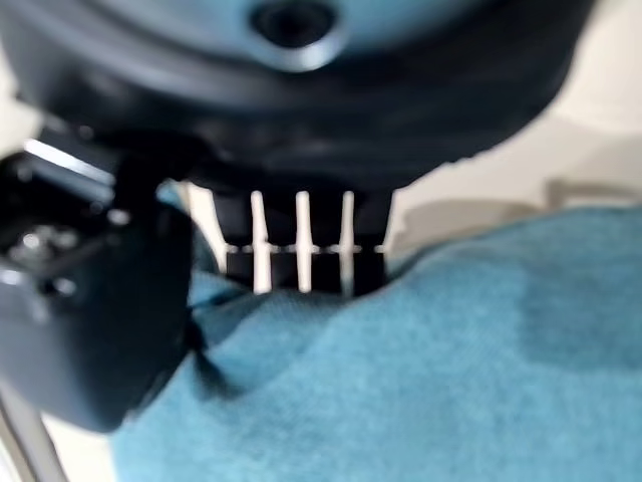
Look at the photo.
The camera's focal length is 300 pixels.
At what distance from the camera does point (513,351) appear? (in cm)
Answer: 8.2 cm
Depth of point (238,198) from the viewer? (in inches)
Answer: 4.2 in
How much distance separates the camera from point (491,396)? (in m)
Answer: 0.080 m
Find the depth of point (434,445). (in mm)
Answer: 78 mm
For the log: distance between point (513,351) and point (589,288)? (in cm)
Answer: 3.3 cm
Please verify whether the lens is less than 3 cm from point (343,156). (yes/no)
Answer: no
